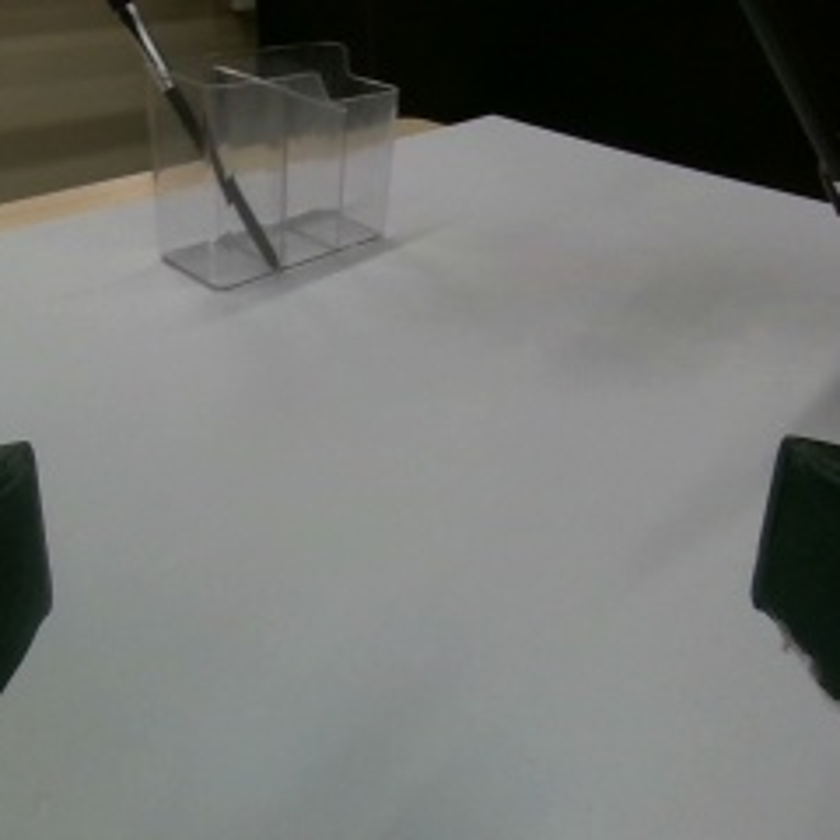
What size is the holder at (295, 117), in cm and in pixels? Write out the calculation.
Actual span ≈ 13.1 cm
Edges: (157, 174), (391, 156)
Apparent span = √((391 − 157)² + (174 − 156)²) = 235 px
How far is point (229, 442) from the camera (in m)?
0.288
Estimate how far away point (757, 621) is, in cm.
22.8
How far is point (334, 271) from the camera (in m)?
0.417
